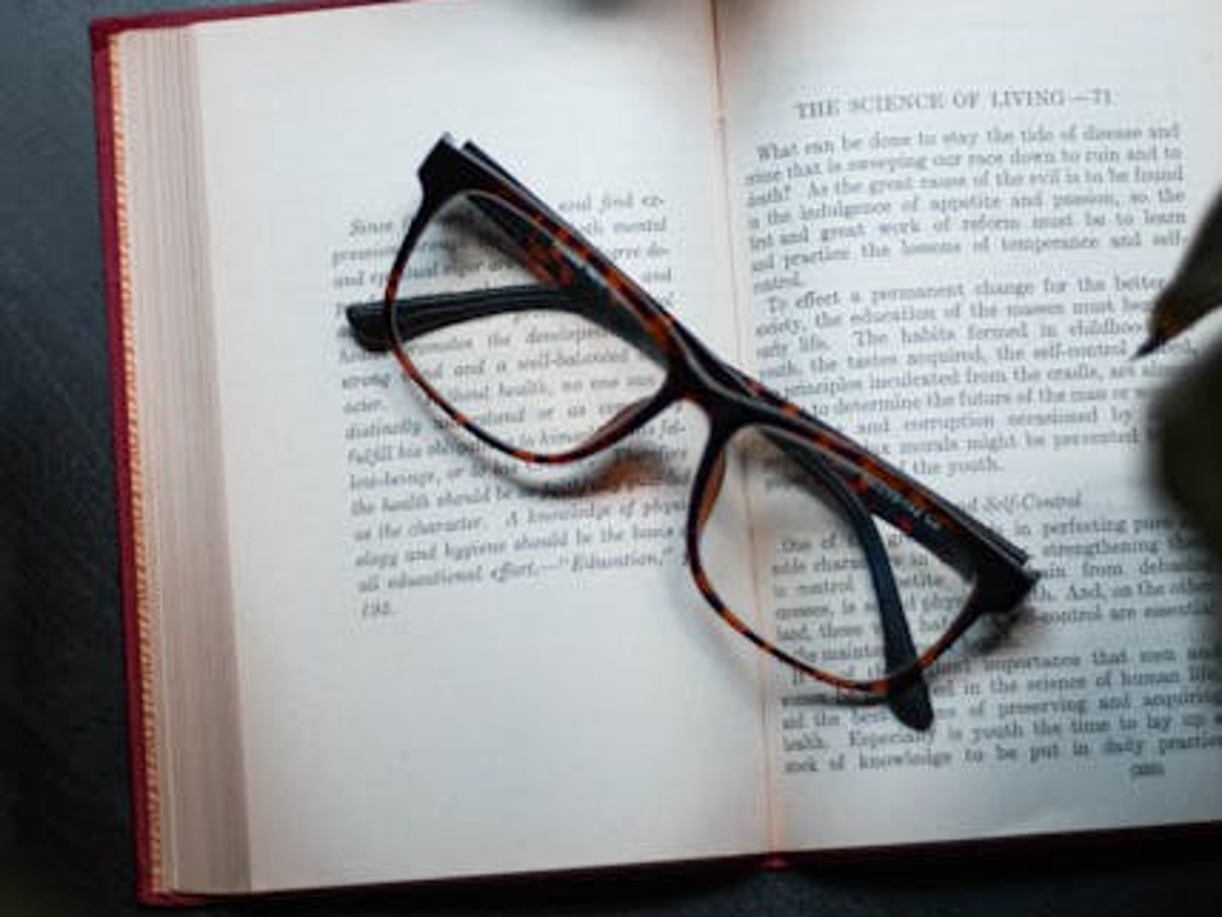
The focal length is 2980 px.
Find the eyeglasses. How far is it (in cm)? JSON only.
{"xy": [755, 464], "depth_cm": 64.3}
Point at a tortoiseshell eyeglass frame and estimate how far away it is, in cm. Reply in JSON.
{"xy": [720, 412], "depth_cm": 63.4}
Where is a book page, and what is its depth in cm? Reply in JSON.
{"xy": [404, 518], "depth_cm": 64.1}
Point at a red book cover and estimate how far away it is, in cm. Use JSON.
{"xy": [124, 315], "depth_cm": 65.0}
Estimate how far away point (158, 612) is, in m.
0.643
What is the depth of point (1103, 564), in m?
0.642
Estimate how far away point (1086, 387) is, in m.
0.644
